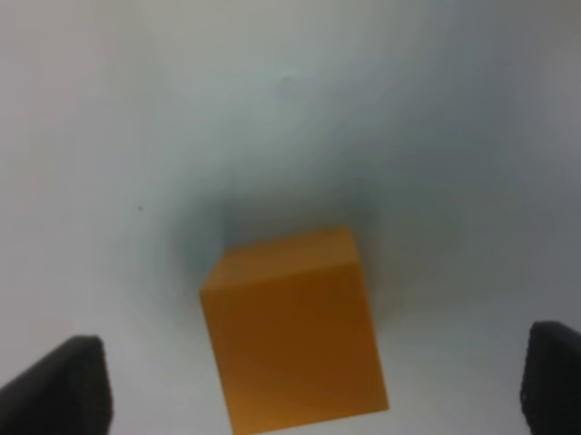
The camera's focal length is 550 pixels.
Give the pixel coordinates of a cube. 295,331
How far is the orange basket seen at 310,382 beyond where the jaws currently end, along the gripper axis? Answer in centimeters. I'd need a view that shows the orange basket, and this one doesn't.
